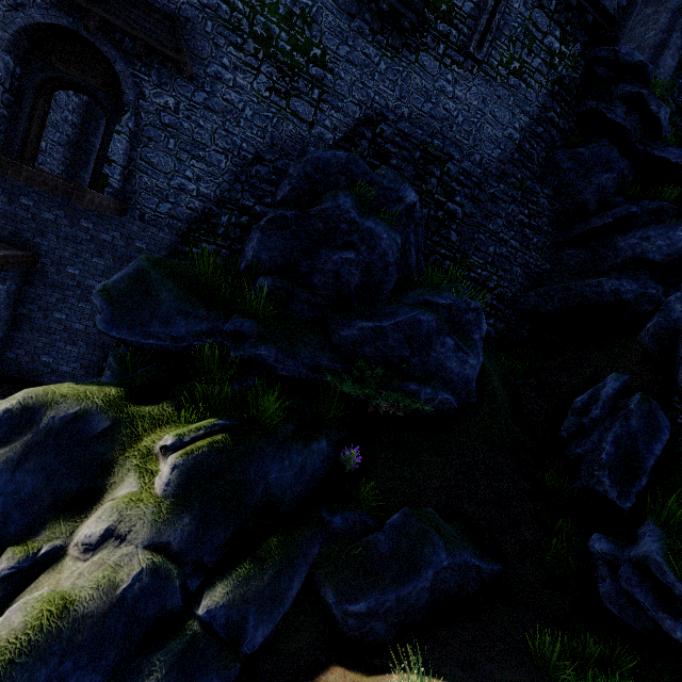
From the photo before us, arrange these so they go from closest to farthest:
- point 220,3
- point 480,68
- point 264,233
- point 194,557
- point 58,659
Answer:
point 58,659
point 194,557
point 264,233
point 220,3
point 480,68

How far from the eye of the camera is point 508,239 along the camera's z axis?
14.3 m

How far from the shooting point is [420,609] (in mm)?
5922

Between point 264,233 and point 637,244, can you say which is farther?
point 637,244

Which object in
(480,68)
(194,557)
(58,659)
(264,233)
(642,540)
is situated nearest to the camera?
(58,659)

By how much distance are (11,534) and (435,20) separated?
17452 mm

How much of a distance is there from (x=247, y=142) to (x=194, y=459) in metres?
10.3

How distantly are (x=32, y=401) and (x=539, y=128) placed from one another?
1822 centimetres

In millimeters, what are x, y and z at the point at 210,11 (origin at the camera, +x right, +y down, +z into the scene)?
(-3855, -9740, 10070)

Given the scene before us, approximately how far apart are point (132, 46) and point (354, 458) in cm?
1280

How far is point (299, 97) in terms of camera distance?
1131cm

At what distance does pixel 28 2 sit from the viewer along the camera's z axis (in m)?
8.93

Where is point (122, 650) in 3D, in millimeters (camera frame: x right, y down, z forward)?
(-2586, 3656, 4027)

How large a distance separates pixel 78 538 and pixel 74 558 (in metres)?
0.24

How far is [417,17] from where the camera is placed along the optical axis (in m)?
11.4

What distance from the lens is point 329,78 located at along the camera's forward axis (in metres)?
11.4

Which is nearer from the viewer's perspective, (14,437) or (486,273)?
(14,437)

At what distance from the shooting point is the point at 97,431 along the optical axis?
532 centimetres

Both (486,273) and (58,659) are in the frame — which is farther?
(486,273)

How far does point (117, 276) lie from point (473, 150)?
43.7ft

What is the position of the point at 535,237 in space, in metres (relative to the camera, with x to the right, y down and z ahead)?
(8.34, -4.45, 14.62)

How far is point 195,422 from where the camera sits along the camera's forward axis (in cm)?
605

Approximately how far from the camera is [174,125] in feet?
34.4
